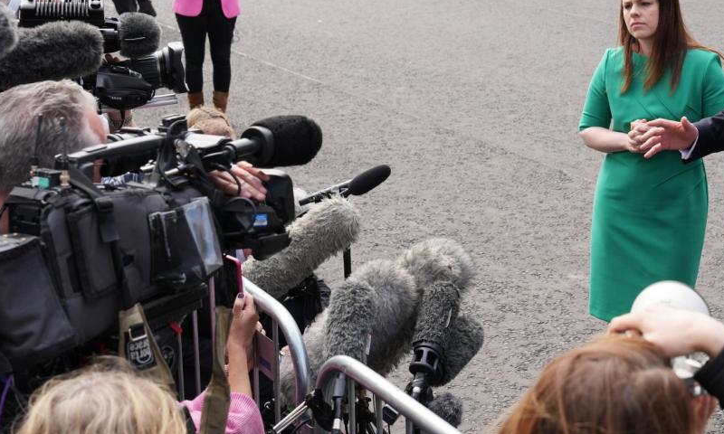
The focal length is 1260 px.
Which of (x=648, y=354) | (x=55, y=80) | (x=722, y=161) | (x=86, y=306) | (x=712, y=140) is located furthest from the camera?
(x=722, y=161)

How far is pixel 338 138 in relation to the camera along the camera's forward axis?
9.15 meters

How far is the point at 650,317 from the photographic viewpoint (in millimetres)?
2172

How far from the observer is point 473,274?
4184mm

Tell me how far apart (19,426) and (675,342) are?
4.90 ft

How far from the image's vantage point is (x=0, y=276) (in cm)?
264

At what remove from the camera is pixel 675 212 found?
495cm

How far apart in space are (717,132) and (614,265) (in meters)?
0.69

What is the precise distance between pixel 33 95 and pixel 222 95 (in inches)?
253

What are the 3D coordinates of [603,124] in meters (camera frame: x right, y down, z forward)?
(0.99, -0.38, 5.14)

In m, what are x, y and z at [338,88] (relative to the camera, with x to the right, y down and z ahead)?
(-0.20, -1.08, 10.54)

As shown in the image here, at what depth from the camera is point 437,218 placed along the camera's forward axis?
750 cm

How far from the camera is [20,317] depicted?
8.75 ft

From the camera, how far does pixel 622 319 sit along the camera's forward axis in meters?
2.20

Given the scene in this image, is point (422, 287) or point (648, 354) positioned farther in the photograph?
point (422, 287)

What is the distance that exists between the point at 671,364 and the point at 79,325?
1314 mm

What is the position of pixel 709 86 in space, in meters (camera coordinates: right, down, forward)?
(1.38, -0.52, 4.91)

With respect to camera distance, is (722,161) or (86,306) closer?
(86,306)

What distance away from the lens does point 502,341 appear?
5974 mm

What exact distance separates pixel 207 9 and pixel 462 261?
19.2ft

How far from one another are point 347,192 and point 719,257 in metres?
3.19

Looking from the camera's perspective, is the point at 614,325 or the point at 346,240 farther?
the point at 346,240

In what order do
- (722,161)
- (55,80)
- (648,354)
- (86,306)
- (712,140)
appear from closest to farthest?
1. (648,354)
2. (86,306)
3. (55,80)
4. (712,140)
5. (722,161)
